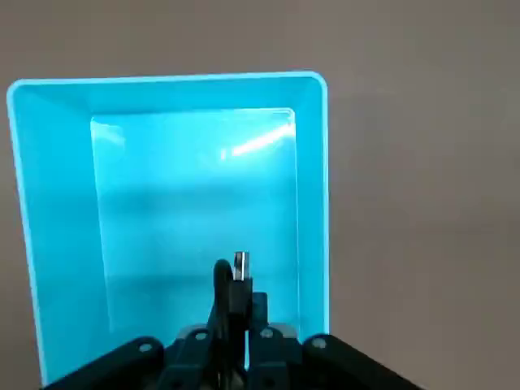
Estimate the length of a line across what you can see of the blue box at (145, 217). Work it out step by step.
Actual span ≈ 24.4 cm
Edge pixels: (23, 233), (327, 194)
Span in pixels = √((327 − 23)² + (233 − 194)²) = 306 px
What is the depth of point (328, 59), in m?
0.324
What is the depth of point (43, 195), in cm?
26.5
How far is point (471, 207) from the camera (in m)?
0.347
